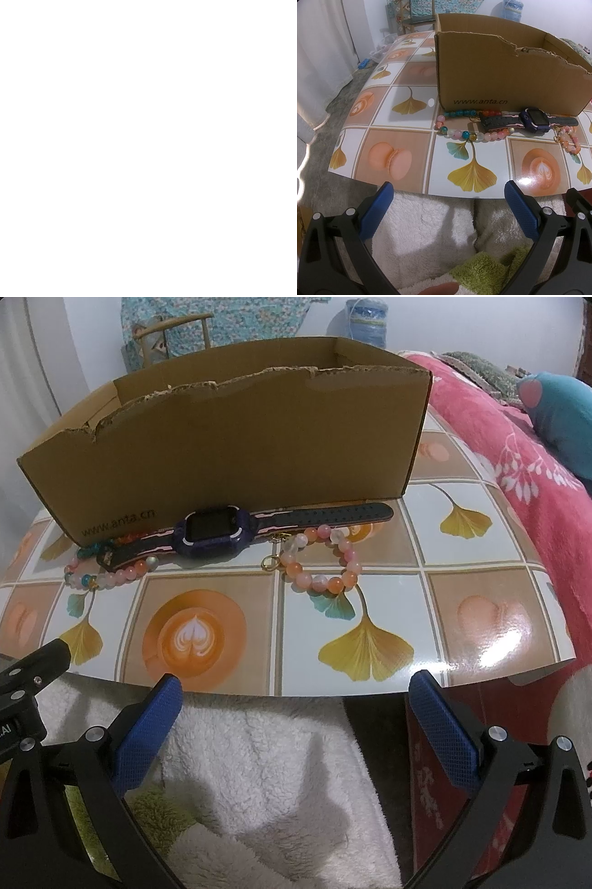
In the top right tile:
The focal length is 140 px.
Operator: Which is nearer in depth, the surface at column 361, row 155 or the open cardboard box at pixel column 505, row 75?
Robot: The open cardboard box at pixel column 505, row 75.
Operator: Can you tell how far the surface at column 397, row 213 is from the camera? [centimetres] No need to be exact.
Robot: 16 centimetres.
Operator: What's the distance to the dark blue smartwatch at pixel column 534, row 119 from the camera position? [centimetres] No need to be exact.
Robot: 18 centimetres.
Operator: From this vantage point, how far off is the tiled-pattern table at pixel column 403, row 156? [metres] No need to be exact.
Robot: 0.18 metres.
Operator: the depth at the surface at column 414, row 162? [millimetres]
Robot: 176 millimetres.
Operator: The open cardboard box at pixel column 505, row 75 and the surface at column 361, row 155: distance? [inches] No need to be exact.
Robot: 9 inches.
